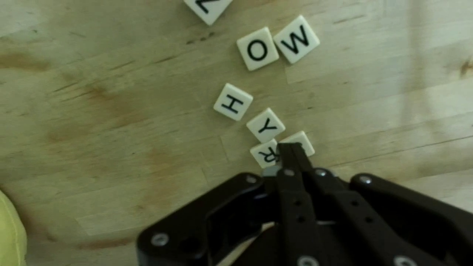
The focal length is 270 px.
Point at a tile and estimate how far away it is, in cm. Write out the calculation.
Position in the image: (257, 47)
Edge pixels: (251, 33), (265, 65)
Size in the image = sqrt((265 - 251)^2 + (65 - 33)^2) = 35 px
Real size ≈ 1.9 cm
Distance = focal length * real size / size in the image = 270 * 1.9 / 35 = 14.7 cm
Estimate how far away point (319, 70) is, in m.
0.16
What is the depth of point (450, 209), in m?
0.10
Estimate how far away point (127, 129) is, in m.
0.18
